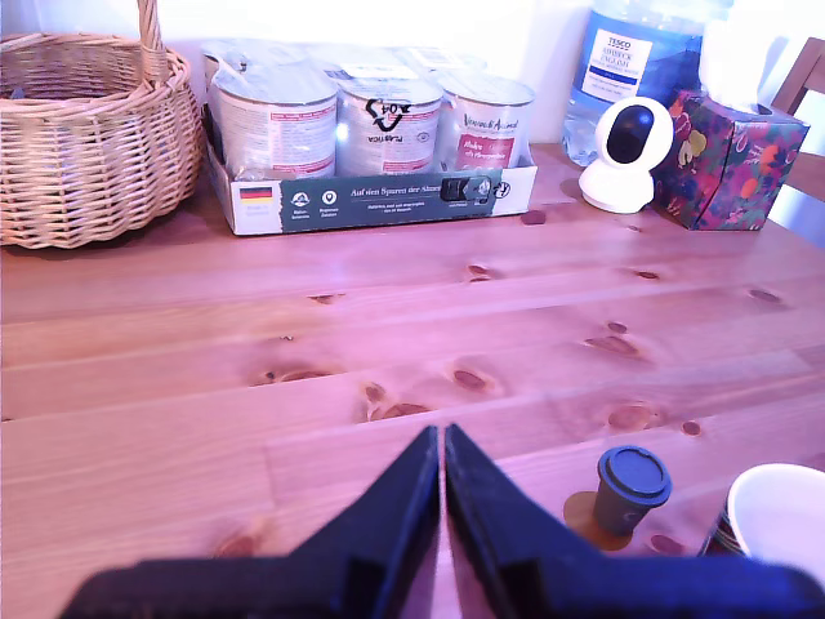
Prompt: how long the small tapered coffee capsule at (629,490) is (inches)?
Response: About 1.9 in.

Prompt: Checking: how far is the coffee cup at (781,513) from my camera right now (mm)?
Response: About 278 mm.

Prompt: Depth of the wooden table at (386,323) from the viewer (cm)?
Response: About 44.6 cm.

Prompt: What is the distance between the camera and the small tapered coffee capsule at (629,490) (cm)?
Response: About 29.5 cm.

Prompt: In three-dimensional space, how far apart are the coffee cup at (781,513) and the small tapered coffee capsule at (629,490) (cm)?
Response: About 6.8 cm.

